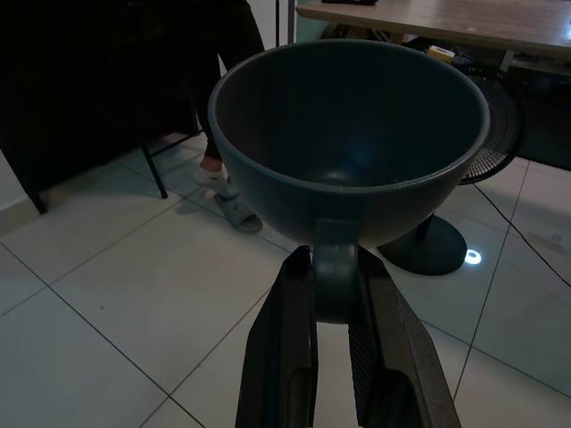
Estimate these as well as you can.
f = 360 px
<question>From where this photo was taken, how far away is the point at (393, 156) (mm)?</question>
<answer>Roughly 157 millimetres</answer>
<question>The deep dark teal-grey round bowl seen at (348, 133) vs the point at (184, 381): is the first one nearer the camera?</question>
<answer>Yep</answer>
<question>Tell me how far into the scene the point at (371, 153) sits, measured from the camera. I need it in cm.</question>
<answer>Roughly 16.3 centimetres</answer>
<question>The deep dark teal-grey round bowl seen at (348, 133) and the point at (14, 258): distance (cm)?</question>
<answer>Roughly 131.9 centimetres</answer>
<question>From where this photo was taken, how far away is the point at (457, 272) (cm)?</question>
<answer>Roughly 110.8 centimetres</answer>
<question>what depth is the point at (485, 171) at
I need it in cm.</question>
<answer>Roughly 93.0 centimetres</answer>
